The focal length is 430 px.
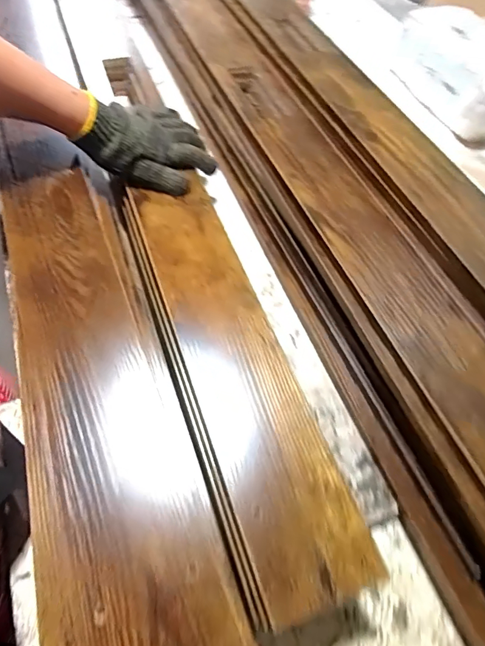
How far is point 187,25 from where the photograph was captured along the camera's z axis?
0.66m

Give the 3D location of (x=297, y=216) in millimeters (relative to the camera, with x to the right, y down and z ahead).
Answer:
(59, -120, 475)

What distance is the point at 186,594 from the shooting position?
26.4cm

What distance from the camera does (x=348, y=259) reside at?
426 mm

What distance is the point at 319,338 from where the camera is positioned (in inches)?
18.17

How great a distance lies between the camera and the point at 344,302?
1.405 ft

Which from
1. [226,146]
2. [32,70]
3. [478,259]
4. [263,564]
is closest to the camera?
[263,564]

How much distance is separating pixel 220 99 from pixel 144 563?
22.32 inches

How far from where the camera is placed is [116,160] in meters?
0.44

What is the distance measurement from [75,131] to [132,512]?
13.86 inches

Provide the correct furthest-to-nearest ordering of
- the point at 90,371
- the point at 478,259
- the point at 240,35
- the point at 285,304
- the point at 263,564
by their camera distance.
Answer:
1. the point at 240,35
2. the point at 285,304
3. the point at 478,259
4. the point at 90,371
5. the point at 263,564

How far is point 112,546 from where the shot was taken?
27.0cm

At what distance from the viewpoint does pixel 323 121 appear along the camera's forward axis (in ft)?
1.76

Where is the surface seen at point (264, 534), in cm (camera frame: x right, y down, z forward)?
(1.4, 14.4, 30.4)

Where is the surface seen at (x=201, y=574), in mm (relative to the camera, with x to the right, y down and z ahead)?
(-27, 155, 274)

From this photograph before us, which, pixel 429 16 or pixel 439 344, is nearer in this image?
pixel 439 344

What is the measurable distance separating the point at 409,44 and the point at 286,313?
1.956 feet

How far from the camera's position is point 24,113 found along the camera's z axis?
1.261 ft

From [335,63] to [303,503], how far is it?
1.833 ft

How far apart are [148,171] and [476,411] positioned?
1.254ft

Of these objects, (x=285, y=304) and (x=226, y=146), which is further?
(x=226, y=146)

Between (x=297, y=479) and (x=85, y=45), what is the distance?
1.06m
